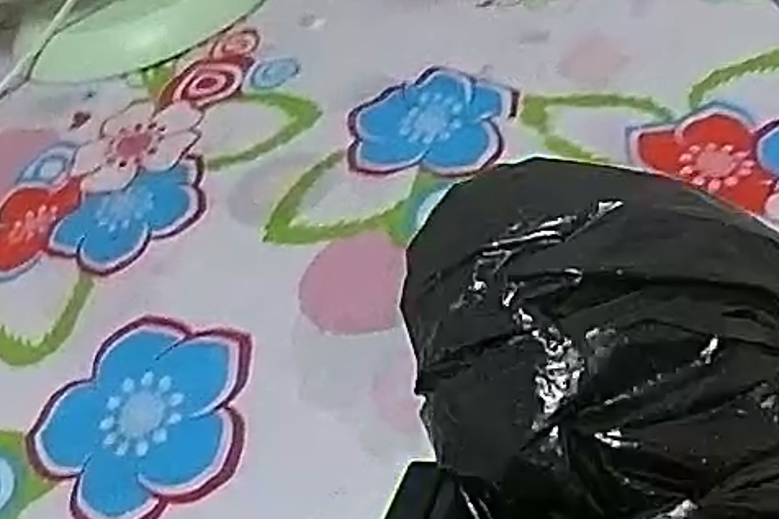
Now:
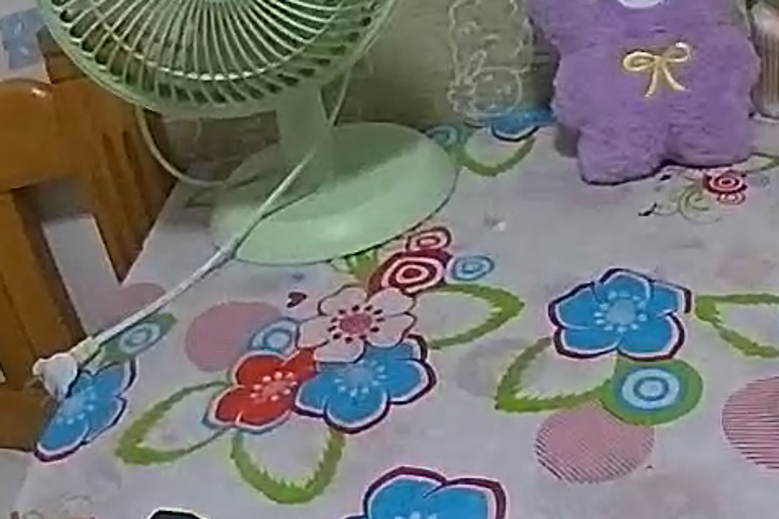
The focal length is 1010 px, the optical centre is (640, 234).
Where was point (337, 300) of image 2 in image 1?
[122, 119]
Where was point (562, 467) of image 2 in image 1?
[326, 313]
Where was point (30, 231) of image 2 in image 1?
out of view
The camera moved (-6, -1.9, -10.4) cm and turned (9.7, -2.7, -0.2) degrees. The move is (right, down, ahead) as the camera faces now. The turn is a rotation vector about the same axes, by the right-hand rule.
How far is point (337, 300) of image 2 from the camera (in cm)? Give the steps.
Match in image 1: (122, 119)
Lens distortion: too large to triangulate
Depth by eye ≈ 57.6 cm
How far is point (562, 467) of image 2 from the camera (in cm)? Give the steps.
Match in image 1: (326, 313)
Lens distortion: too large to triangulate
Depth by eye ≈ 44.2 cm
